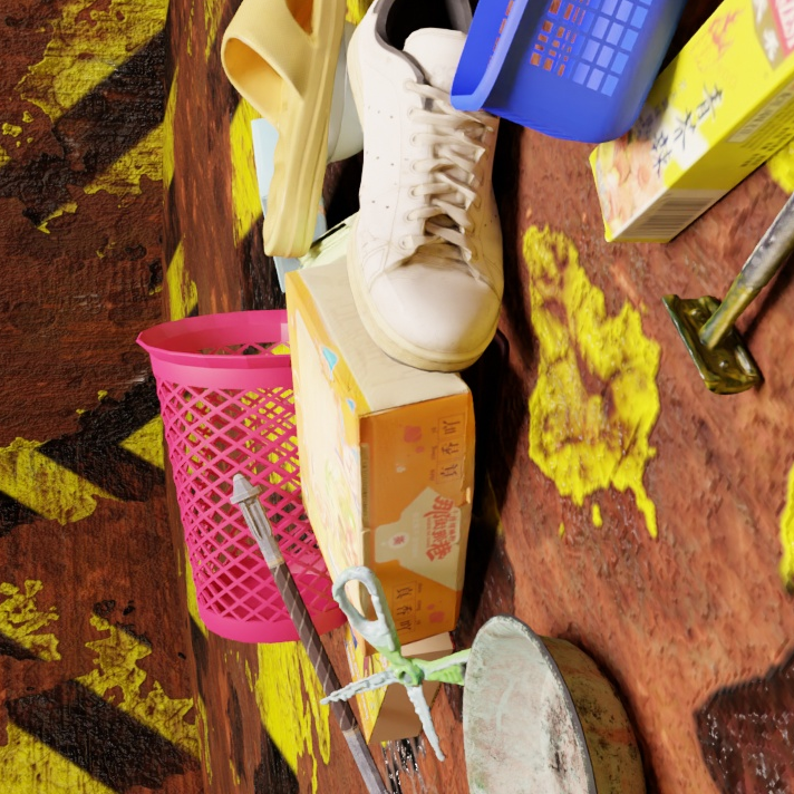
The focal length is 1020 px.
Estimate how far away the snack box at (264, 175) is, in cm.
88.3
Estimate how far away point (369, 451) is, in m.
0.583
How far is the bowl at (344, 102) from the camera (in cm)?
76.8
